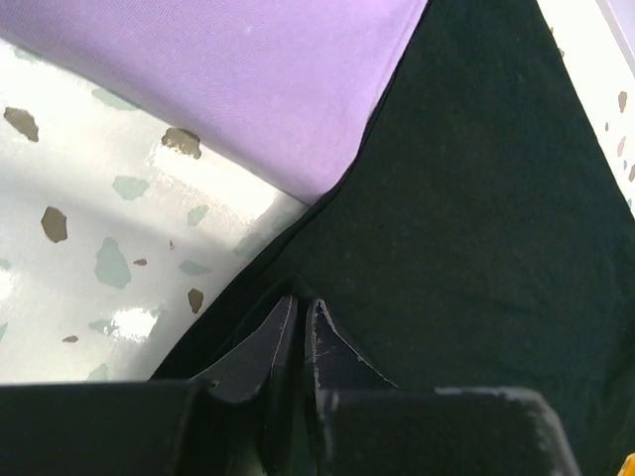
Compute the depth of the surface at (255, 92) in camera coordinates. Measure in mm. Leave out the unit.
152
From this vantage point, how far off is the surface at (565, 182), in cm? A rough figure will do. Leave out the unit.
31
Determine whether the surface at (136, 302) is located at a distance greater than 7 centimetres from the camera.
yep
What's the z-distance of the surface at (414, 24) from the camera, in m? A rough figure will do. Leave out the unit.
0.19
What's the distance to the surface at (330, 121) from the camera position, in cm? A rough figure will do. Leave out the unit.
17
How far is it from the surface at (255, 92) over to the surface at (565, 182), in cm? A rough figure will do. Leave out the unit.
27
